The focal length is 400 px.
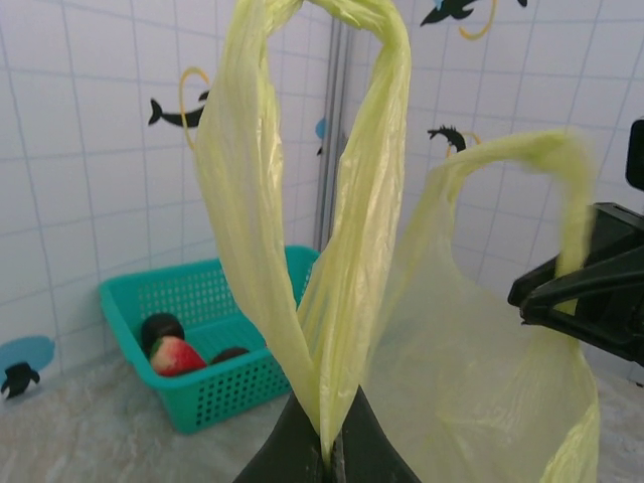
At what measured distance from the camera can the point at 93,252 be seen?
534 millimetres

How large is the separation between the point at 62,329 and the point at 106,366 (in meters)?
0.076

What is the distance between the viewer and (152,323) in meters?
0.545

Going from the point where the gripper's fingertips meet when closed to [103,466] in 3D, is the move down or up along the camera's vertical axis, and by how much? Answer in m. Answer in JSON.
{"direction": "down", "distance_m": 0.193}

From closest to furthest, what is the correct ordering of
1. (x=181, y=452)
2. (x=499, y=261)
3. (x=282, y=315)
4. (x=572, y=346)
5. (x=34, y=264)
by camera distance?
1. (x=282, y=315)
2. (x=572, y=346)
3. (x=181, y=452)
4. (x=34, y=264)
5. (x=499, y=261)

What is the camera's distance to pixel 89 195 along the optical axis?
1.672 feet

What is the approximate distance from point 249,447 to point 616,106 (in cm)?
70.5

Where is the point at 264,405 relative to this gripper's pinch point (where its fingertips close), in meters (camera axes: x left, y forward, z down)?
(0.073, 0.399, 0.170)

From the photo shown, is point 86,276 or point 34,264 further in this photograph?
point 86,276

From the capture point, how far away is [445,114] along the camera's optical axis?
0.749 meters

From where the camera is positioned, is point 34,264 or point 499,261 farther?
point 499,261

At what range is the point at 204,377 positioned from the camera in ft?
1.251

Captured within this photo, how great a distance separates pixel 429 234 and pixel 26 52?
0.469m

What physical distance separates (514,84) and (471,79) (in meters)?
0.075

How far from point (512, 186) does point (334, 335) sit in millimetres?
730

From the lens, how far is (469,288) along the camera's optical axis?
0.751 feet

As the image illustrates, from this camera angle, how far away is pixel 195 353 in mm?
522

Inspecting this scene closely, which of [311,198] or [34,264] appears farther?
[311,198]

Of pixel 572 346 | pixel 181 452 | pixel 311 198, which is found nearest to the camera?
pixel 572 346

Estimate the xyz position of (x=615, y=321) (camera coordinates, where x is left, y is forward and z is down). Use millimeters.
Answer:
(-156, 207, 41)

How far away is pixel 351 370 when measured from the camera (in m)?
0.075

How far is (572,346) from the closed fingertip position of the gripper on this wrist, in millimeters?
182

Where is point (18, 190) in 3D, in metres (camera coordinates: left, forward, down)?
(0.345, 0.445, -0.060)

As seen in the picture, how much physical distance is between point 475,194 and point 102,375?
0.684 meters

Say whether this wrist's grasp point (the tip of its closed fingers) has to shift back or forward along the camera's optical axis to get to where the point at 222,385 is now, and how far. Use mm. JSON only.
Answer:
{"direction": "forward", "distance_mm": 326}

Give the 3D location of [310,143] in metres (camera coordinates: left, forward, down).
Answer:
(0.023, 0.855, -0.217)

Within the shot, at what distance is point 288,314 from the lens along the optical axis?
0.075 meters
